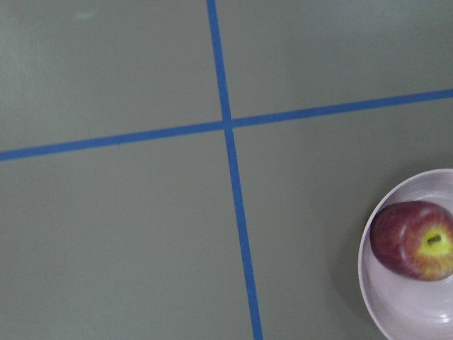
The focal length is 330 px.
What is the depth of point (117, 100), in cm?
36.3
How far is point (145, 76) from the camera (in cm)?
36.6
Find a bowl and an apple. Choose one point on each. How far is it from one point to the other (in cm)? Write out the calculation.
Bowl: pixel (409, 309), depth ≈ 35.6 cm
Apple: pixel (411, 233), depth ≈ 30.1 cm
Offset in the image plane ≈ 9.8 cm
Depth offset = 35.6 - 30.1 = 5.5 cm
Distance = √(offset in the image plane² + depth offset²) = √(9.8² + 5.5²) = 11.2 cm
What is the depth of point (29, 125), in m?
0.357
